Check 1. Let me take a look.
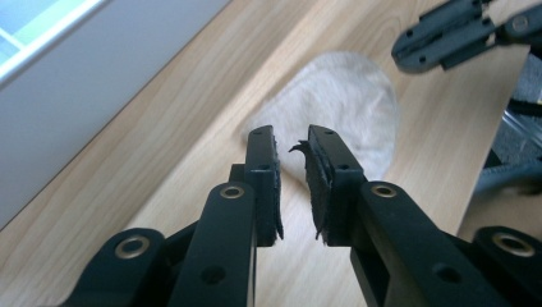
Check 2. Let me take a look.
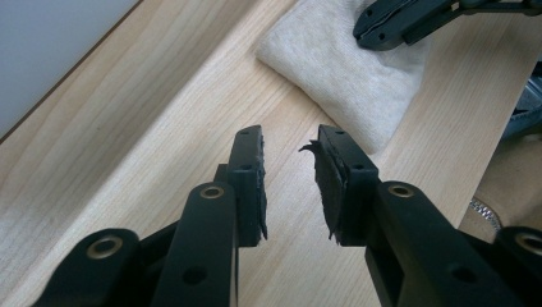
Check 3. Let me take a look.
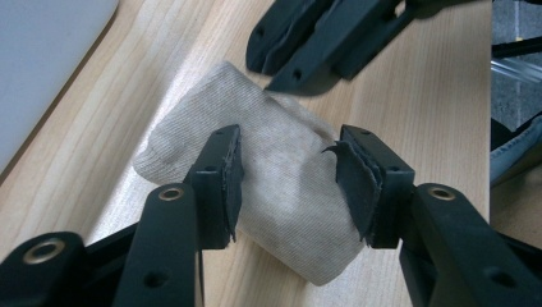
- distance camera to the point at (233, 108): 4 inches.
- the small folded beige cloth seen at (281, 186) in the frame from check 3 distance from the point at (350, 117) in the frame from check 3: 3 inches.
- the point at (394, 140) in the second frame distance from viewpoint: 6 inches.
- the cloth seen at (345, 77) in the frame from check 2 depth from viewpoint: 6 inches.
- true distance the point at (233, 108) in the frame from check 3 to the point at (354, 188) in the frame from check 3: 2 inches.
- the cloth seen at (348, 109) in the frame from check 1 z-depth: 8 inches.
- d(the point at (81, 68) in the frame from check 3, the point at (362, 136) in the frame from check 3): 6 inches.
